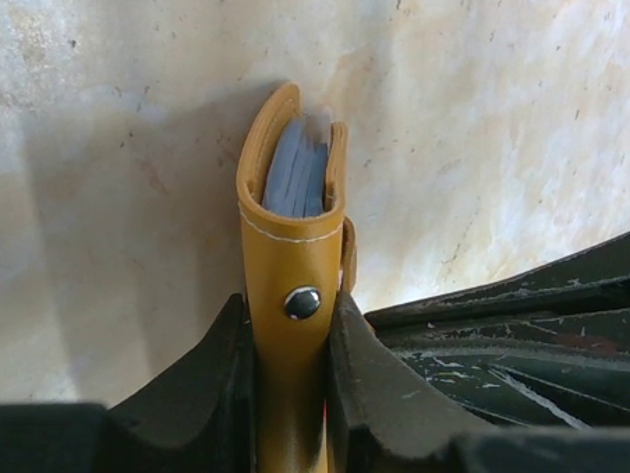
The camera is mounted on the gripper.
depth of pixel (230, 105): 5.7 inches
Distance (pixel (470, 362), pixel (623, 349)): 1.4 inches
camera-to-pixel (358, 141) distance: 7.3 inches
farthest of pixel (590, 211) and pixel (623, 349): Pixel (590, 211)
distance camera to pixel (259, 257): 4.0 inches
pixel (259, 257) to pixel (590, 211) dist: 12.9 inches
